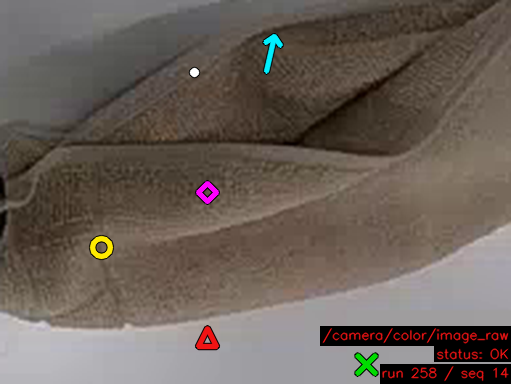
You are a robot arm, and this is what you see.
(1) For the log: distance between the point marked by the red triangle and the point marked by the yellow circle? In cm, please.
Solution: 10.4 cm
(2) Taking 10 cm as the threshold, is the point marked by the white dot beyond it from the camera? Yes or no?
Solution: Yes
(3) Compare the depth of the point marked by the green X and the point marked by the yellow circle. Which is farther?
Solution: The point marked by the green X
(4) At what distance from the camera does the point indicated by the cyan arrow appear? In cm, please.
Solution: 23.8 cm
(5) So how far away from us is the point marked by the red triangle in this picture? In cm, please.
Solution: 32.1 cm
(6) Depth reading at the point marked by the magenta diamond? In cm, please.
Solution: 23.9 cm
